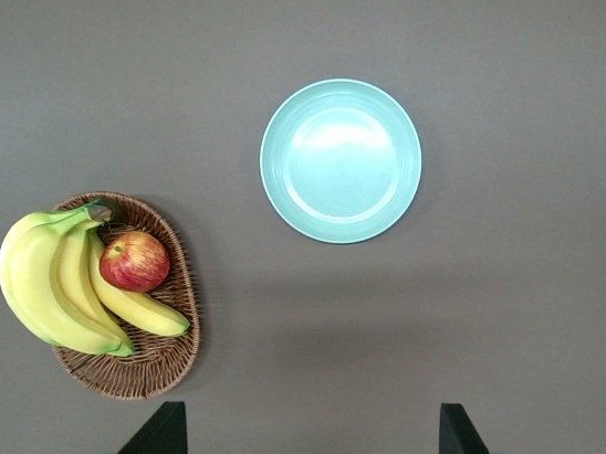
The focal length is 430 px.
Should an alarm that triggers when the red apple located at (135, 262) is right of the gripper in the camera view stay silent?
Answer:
yes
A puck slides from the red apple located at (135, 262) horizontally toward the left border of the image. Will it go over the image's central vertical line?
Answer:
no
